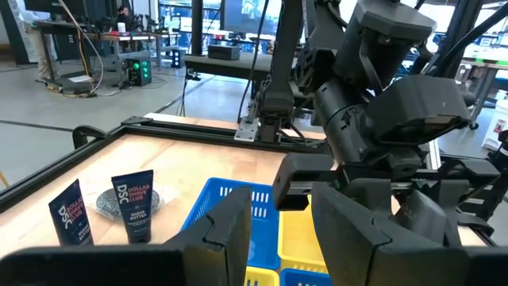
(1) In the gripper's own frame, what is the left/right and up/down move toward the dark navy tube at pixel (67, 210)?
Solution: You'd move 0.204m to the left and 0.096m down.
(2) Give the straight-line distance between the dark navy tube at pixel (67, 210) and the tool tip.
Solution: 0.259m away.
